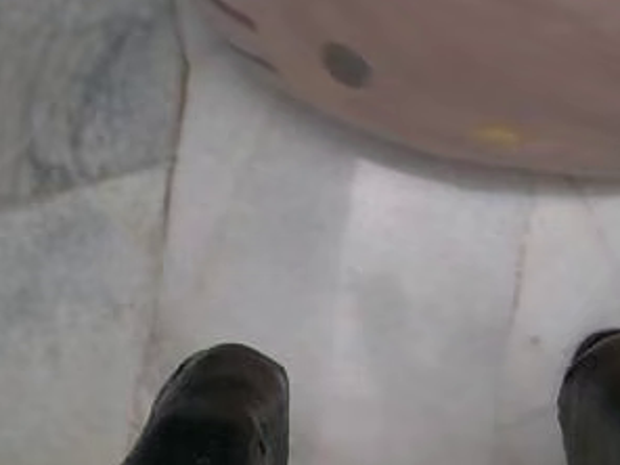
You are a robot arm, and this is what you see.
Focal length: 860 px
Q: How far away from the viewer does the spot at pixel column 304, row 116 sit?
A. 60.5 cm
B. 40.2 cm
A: A
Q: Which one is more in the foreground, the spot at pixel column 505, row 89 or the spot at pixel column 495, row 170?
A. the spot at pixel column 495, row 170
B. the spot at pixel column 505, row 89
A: B
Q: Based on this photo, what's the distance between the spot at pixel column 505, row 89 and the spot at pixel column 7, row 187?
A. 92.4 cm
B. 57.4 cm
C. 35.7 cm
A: C
